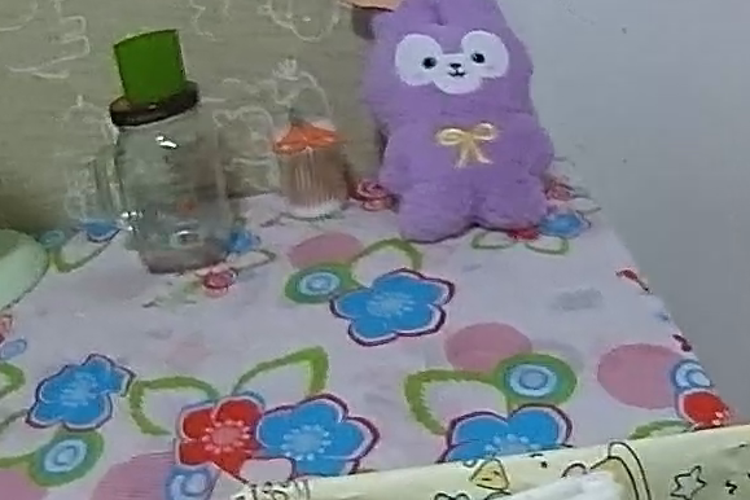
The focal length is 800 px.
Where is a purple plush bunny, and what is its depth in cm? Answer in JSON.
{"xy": [447, 71], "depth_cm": 60.9}
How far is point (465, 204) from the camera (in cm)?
61.3
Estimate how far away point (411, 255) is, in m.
0.610
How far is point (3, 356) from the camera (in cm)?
54.7
